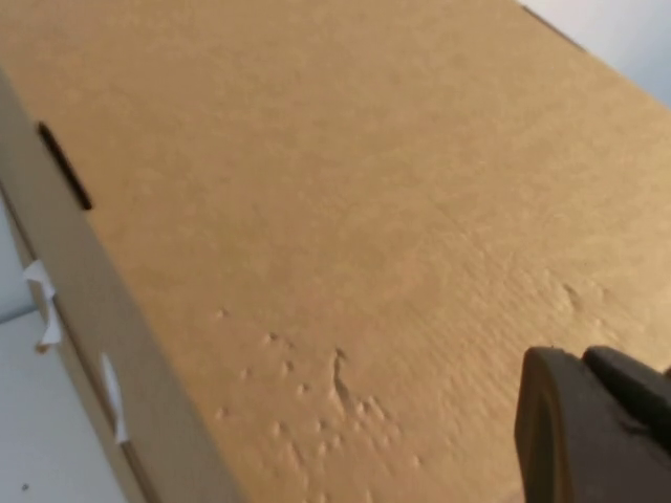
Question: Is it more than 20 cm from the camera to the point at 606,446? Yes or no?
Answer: No

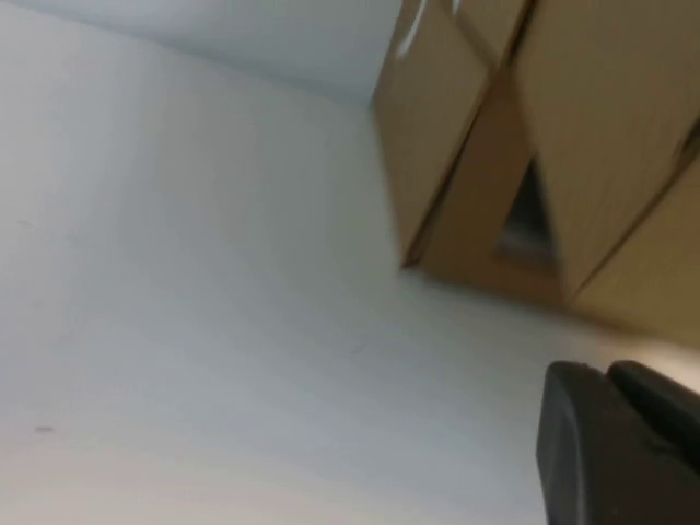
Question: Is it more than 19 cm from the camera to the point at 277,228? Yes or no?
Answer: Yes

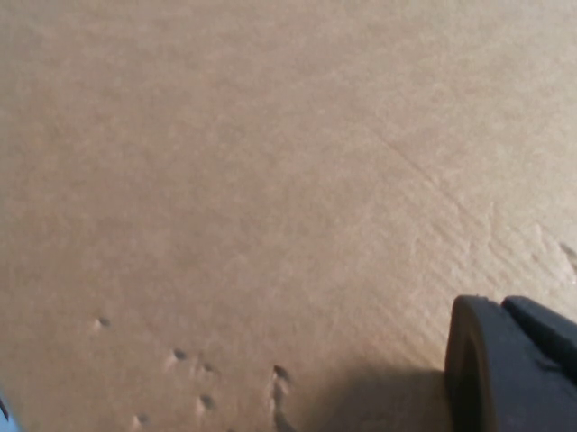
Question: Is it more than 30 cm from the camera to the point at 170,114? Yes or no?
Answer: No

